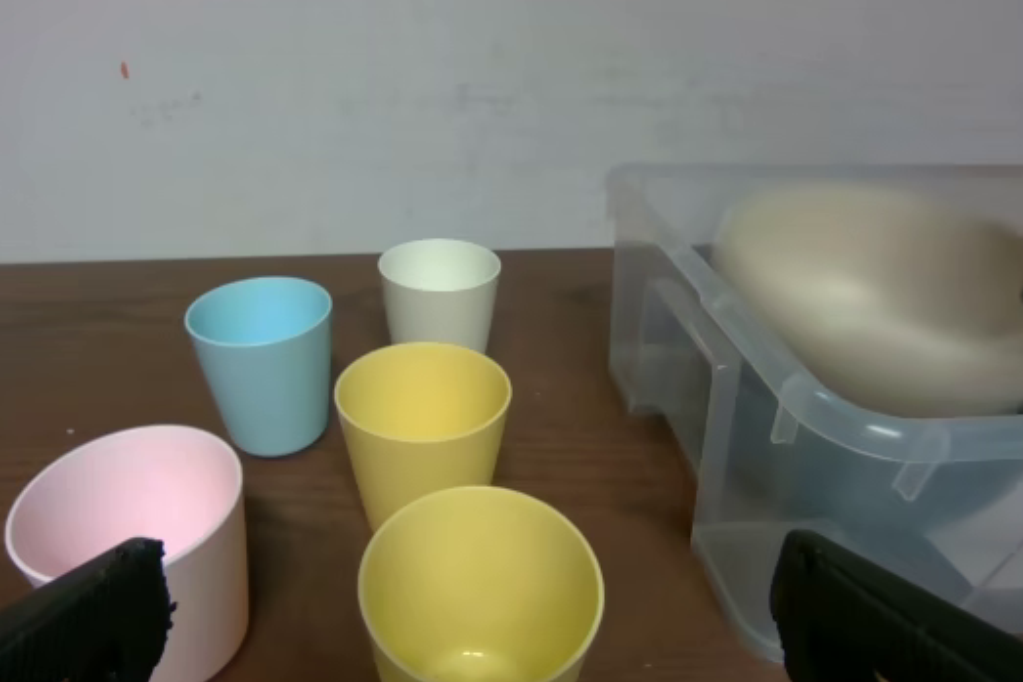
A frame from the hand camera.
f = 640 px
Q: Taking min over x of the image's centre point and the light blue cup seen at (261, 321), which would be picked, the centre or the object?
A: the object
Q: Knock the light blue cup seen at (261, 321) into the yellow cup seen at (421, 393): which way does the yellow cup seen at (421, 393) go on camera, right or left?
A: right
